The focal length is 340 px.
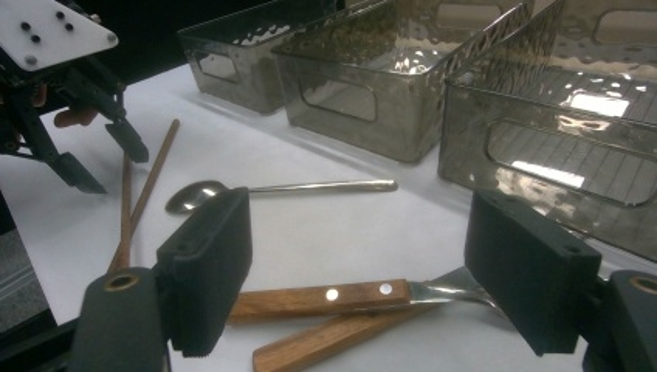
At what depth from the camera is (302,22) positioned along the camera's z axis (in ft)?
1.801

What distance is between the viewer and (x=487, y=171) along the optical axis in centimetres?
22.2

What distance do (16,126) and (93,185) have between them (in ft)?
0.203

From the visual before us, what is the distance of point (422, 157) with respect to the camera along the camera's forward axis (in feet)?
0.903

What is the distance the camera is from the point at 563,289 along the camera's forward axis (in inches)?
2.56

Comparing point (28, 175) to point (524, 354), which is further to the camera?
point (28, 175)

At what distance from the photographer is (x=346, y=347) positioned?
162mm

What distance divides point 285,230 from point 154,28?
51.4 cm

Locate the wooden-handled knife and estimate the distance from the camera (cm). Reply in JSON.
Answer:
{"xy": [326, 298], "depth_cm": 16.8}

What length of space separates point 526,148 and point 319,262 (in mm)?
159

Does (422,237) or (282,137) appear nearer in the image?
(422,237)

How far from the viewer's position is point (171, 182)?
0.298 metres

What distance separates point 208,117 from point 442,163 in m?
0.273

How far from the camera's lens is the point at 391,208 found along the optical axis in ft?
0.786

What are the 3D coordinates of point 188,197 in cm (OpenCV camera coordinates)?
(-11.4, 0.9, 27.4)

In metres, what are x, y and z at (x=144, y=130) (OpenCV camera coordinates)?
(-0.208, -0.062, 0.380)

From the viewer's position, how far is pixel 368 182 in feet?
0.859

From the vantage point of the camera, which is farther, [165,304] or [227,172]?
[227,172]
